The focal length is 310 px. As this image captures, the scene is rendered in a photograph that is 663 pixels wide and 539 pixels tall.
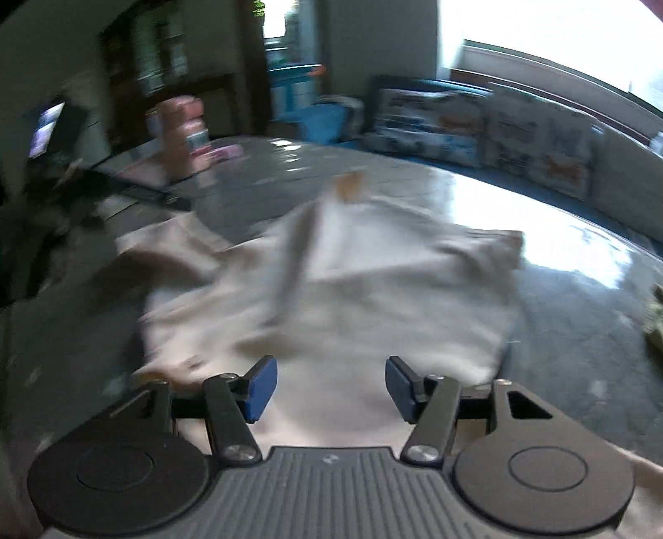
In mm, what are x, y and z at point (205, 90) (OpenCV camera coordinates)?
(-1186, -1712, 2405)

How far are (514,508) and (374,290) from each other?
237mm

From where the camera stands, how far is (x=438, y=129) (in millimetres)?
1448

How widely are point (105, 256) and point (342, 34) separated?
2067 mm

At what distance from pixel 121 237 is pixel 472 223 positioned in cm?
47.4

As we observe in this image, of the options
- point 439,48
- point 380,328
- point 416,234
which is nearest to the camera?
point 380,328

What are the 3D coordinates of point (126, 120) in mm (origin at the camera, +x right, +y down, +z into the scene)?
(-2988, -2224, 3417)

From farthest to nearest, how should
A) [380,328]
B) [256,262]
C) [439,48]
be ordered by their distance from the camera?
1. [439,48]
2. [256,262]
3. [380,328]

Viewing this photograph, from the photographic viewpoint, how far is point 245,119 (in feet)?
8.275

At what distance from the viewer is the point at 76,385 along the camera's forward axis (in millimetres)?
191

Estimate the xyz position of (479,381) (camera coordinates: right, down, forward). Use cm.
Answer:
(10.3, 7.6, 18.7)

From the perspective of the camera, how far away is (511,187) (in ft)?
3.927

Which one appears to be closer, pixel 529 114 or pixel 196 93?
pixel 529 114

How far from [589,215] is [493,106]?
0.727m

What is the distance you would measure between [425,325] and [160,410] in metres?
0.211

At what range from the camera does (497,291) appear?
26.5 cm

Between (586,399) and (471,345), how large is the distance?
11.6cm

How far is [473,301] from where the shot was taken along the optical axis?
0.833 feet

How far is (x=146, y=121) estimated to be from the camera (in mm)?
3411

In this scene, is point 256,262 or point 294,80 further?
point 294,80

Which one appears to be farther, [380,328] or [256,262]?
[256,262]

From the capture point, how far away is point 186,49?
227.1 cm

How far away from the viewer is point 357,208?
0.381 metres
